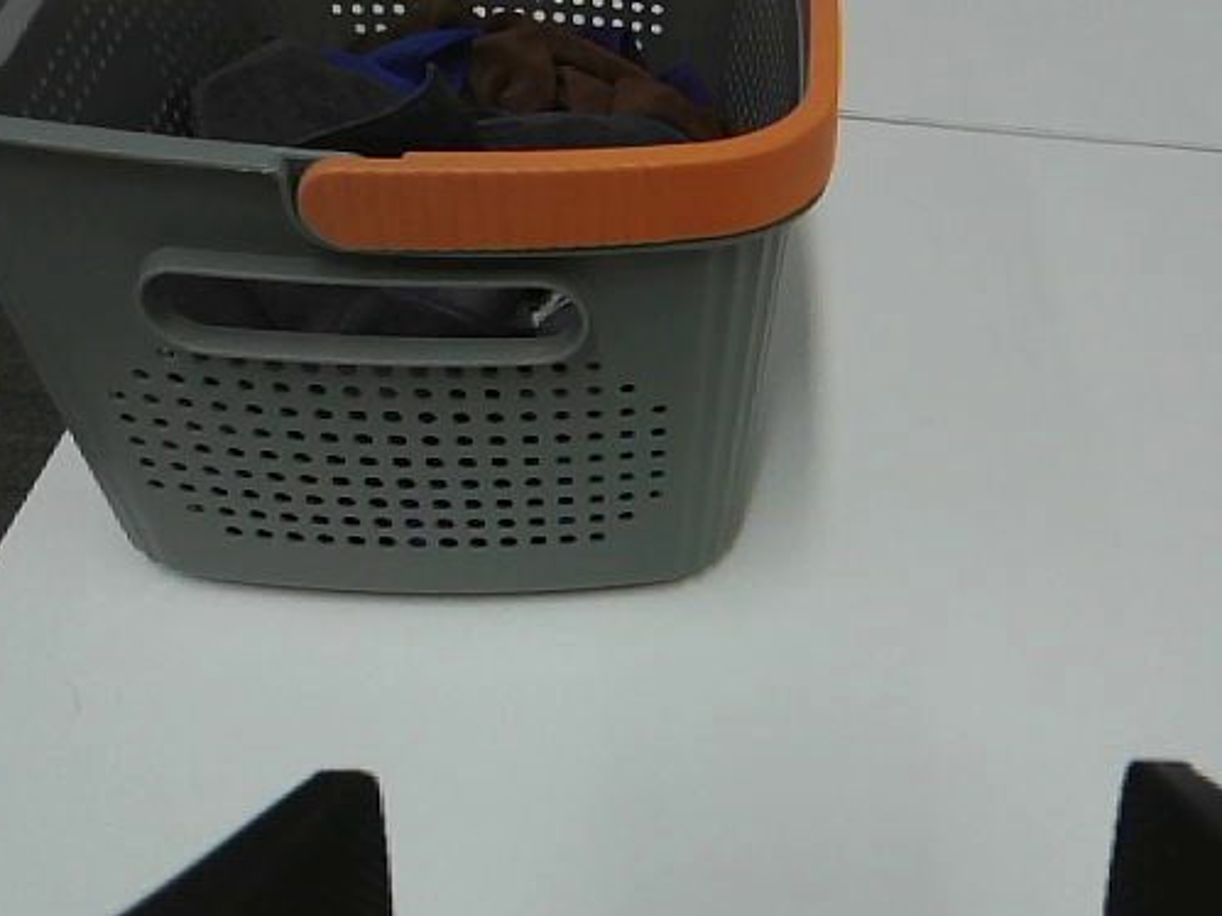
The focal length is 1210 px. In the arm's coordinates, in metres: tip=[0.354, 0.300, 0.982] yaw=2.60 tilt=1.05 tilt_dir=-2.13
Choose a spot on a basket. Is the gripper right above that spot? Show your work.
Basket: pixel (557, 204)
Where the gripper would land: below the picture
Error right in the picture ≈ -0.043 m
Error up in the picture ≈ 0.210 m
Picture right, in the arm's axes = (cos(yaw), sin(yaw)) = (cos(2.60), sin(2.60)) = (-0.857, 0.516)
Picture up, in the arm's axes = (-sin(yaw), cos(yaw)) = (-0.516, -0.857)
Move = error right × picture right + error up × picture up = -0.043 × (-0.857, 0.516) + 0.210 × (-0.516, -0.857) = (-0.072, -0.202) m
New position = tip + move = (0.354, 0.300) + (-0.072, -0.202) = (0.282, 0.098) m
Distance to move = √((-0.072)² + (-0.202)²) = 0.214 m
Lined up (within 0.02 m)? 0.214 ≥ 0.02, so no
